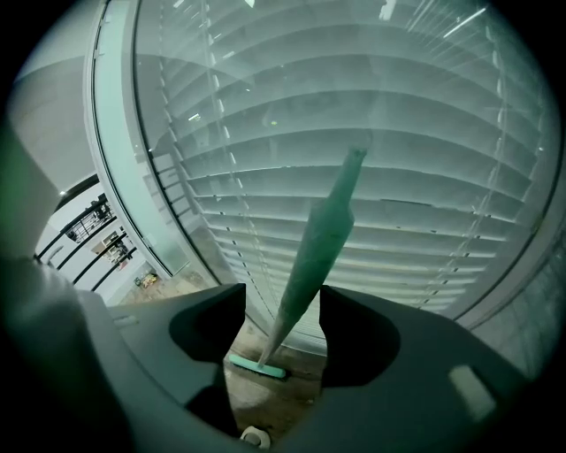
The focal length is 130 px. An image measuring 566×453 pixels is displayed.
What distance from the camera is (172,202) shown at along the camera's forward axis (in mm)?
133

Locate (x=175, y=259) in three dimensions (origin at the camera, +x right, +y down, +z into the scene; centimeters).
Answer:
(-87.2, 30.5, 88.7)

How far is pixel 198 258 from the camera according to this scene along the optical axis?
17.9cm

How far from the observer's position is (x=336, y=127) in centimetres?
6.5

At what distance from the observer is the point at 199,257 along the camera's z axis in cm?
17.9

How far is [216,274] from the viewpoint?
0.207 metres

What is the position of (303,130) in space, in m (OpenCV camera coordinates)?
(0.012, -0.056, 0.072)

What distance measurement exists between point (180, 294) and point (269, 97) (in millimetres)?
1126

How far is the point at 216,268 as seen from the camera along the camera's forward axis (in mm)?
205

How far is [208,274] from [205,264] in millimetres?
28

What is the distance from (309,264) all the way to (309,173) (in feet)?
0.201

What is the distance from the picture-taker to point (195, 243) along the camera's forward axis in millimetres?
170

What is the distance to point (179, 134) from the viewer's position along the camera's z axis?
0.345 ft

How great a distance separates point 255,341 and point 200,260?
0.604m

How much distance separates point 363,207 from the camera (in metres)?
0.085

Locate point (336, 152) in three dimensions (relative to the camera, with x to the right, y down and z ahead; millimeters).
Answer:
(32, -42, 73)

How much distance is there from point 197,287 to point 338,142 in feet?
3.501
